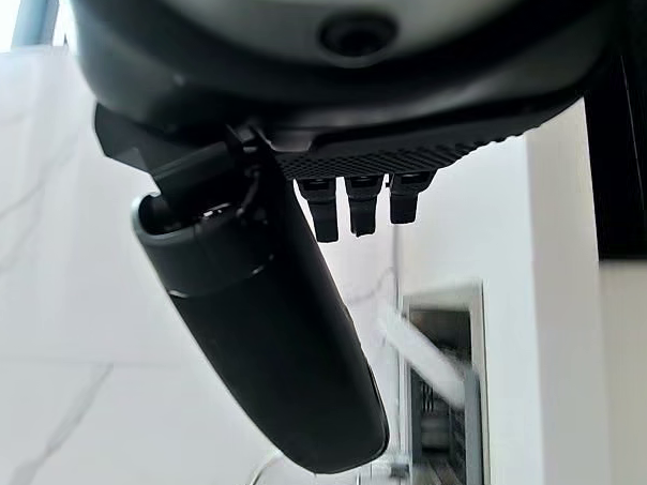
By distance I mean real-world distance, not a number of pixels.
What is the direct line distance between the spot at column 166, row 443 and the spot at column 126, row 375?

Looks like 16.0 centimeters.

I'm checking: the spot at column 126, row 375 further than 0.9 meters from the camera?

no

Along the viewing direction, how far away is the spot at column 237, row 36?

About 4.3 centimeters.

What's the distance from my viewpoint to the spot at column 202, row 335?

It's about 6.1 centimeters away.

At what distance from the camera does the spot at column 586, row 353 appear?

Depth: 19.4 centimeters.

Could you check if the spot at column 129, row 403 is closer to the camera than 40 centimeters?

no

